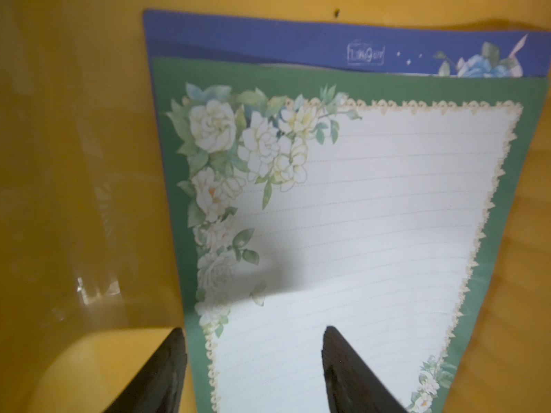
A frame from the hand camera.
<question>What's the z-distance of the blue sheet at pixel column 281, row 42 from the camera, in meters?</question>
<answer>around 0.08 meters</answer>
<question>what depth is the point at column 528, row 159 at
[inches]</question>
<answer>around 5 inches</answer>
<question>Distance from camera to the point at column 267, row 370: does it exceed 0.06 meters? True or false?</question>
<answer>true</answer>
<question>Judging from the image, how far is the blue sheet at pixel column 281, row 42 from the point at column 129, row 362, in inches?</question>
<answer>around 5 inches</answer>
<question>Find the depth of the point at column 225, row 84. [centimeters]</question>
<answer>around 7 centimeters</answer>
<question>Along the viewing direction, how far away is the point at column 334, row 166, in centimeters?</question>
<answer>around 10 centimeters</answer>
